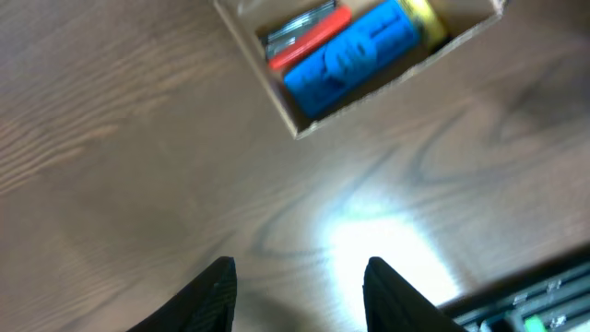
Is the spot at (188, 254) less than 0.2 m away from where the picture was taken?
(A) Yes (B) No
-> (B) No
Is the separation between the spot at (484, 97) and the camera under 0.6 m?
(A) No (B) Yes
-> (B) Yes
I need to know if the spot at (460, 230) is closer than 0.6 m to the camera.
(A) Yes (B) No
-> (A) Yes
